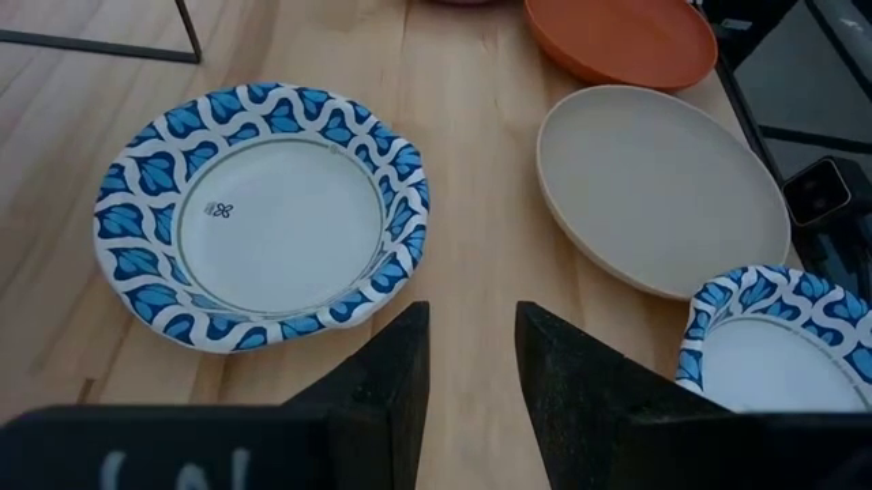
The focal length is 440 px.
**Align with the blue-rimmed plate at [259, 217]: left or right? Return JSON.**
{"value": "left"}

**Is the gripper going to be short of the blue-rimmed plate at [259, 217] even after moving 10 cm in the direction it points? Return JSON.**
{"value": true}

